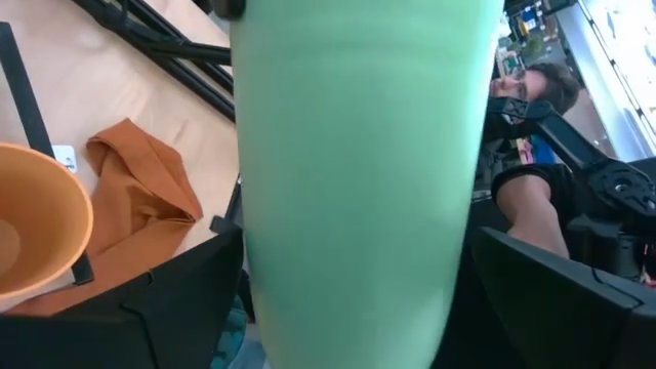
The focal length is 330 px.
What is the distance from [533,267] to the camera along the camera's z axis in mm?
80

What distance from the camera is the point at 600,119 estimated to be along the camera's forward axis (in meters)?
3.03

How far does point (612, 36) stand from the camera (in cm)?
302.1

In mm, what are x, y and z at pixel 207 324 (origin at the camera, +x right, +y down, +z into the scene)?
(-31, 34, 82)

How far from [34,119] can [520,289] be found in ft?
1.03

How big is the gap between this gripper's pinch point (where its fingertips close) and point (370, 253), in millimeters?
28

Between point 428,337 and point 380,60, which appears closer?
point 380,60

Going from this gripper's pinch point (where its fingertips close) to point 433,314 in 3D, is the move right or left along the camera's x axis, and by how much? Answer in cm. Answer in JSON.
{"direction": "right", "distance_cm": 1.9}

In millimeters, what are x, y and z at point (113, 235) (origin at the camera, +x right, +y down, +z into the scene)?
(-266, 58, 402)

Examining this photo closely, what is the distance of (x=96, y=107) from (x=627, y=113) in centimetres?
389.9

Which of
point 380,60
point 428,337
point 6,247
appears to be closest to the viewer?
point 380,60

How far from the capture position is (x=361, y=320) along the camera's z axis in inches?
3.42

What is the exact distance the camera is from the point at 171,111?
0.53 metres

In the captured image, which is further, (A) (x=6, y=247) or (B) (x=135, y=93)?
(B) (x=135, y=93)

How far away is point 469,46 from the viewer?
7.4cm

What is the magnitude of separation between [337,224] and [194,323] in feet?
0.13

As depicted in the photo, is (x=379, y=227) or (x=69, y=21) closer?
(x=379, y=227)

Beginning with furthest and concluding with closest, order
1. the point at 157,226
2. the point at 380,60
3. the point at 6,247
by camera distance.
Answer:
the point at 157,226, the point at 6,247, the point at 380,60

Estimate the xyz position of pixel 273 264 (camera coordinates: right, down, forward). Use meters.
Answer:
(-0.016, 0.021, 0.091)

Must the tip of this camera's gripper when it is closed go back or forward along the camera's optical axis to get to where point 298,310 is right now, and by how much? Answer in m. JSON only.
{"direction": "back", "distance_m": 0.020}

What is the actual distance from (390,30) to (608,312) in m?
0.07

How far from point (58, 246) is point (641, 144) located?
3.93 metres

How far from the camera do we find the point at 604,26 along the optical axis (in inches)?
120.63

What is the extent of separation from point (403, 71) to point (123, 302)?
0.234 feet

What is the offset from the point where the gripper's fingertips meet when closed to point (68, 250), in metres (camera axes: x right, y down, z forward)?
(-0.159, 0.017, 0.077)

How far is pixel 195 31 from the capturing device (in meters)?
0.60

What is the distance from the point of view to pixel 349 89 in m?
0.07
